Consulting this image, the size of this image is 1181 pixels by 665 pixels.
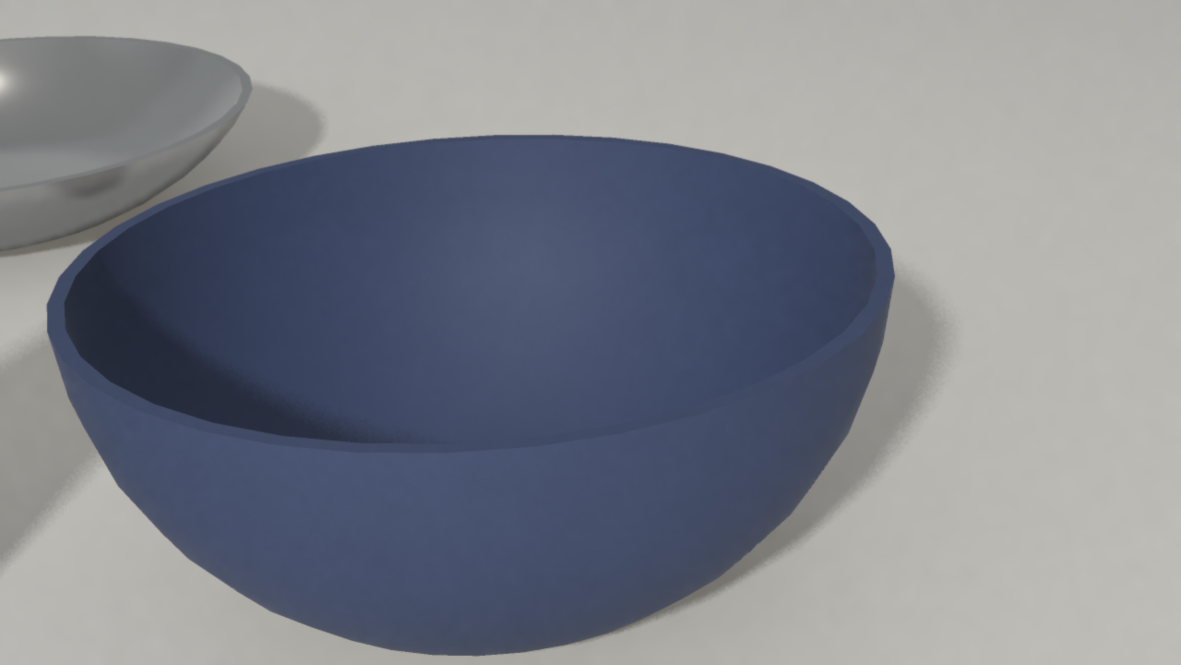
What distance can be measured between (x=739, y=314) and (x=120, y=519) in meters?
0.13

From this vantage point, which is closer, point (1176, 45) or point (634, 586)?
point (634, 586)

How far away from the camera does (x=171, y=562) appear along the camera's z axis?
380 mm

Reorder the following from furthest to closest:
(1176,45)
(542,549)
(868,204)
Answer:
(1176,45)
(868,204)
(542,549)

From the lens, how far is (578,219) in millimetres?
420

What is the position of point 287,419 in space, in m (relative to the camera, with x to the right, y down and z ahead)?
(-0.062, 0.018, 0.399)

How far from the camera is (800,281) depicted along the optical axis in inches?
15.18

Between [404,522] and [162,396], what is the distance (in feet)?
0.34

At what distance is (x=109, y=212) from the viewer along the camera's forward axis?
1.736ft

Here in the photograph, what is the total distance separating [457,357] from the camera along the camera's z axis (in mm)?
419

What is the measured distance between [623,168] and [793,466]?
0.12 meters

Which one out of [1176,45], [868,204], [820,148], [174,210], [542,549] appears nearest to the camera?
[542,549]

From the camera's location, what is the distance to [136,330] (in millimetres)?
375

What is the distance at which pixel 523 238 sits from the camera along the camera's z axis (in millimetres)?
423

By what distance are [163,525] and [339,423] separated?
87 mm

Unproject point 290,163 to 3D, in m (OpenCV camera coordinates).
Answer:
(-0.063, -0.035, 0.409)

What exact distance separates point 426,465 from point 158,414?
0.149 feet

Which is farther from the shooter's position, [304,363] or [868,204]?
[868,204]

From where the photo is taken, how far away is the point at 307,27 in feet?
2.49

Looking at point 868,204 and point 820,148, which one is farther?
point 820,148

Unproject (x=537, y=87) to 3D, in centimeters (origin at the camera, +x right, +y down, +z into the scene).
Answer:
(-1.8, -8.4, 67.1)

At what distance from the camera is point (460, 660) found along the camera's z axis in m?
0.34
